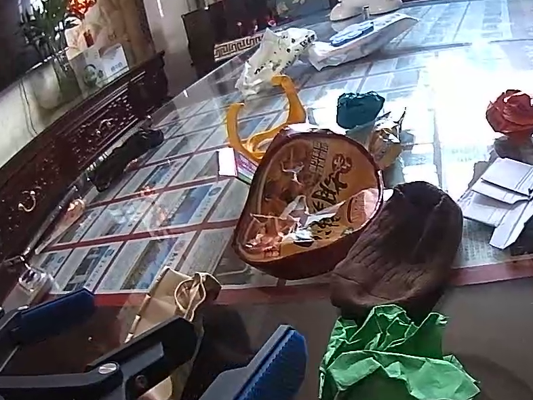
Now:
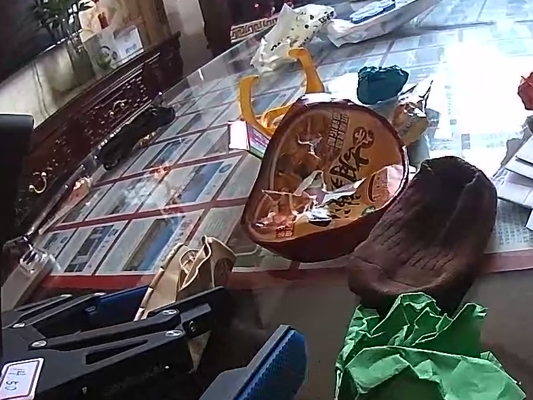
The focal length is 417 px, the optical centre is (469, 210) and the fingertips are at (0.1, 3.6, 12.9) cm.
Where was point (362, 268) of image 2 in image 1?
[342, 284]
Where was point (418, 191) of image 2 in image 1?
[392, 213]
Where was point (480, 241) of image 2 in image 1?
[447, 257]
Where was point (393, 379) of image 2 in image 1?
[367, 378]
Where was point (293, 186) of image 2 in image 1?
[279, 210]
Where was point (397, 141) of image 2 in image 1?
[373, 166]
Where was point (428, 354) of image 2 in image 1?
[397, 357]
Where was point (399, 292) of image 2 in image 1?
[374, 304]
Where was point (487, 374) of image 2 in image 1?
[447, 373]
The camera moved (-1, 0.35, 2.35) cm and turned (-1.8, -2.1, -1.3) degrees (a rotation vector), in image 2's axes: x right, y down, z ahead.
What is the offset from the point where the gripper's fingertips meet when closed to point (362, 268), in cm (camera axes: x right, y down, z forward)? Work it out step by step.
In image 1: (342, 284)
Lens distortion: small
Without the rotation = (342, 284) rotated by (1.8, 2.1, 1.3) degrees = (358, 267)
Parallax in x = 358 - 362 = -4 px, too small to triangulate
Depth by eye: about 19.2 cm
Right of the camera: about -5.1 cm
Down from the camera: about 2.8 cm
Offset = (right, down, depth) - fingertips = (-5.1, 2.8, 19.2) - (0.1, 3.6, 12.9) = (-5.2, -0.8, 6.3) cm
Between the fingers? no
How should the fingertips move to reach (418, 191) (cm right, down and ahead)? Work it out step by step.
In image 1: (392, 213)
Lens distortion: too large to triangulate
Depth by eye: about 22.7 cm
Right of the camera = (x - centre x) * depth / focal length = (418 - 469) * 22.7 / 417 = -2.8 cm
Down from the camera = (y - centre y) * depth / focal length = (191 - 210) * 22.7 / 417 = -1.0 cm
Offset = (right, down, depth) - fingertips = (-2.8, -1.0, 22.7) - (0.1, 3.6, 12.9) = (-2.9, -4.6, 9.8) cm
Between the fingers? no
